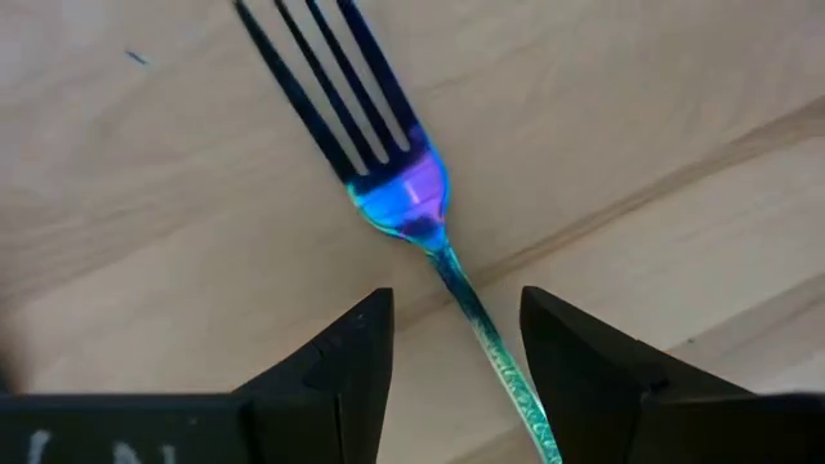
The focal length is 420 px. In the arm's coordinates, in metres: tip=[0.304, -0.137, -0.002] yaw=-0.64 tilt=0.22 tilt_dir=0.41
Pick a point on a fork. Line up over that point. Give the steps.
Fork: pixel (400, 193)
Going straight down, the gripper lands at: (449, 300)
Error right in the image ≈ -0.013 m
Error up in the image ≈ 0.030 m
Image right, in the arm's axes = (cos(yaw), sin(yaw)) = (cos(-0.64), sin(-0.64)) = (0.802, -0.597)
Image up, in the arm's axes = (-sin(yaw), cos(yaw)) = (0.597, 0.802)
Move = error right · image right + error up · image up = -0.013 · (0.802, -0.597) + 0.030 · (0.597, 0.802) = (0.007, 0.032) m
New position = tip + move = (0.304, -0.137) + (0.007, 0.032) = (0.311, -0.105) m
Distance to move = √(0.007² + 0.032²) = 0.033 m
Already lined up (within 0.02 m)? 0.033 ≥ 0.02, so no
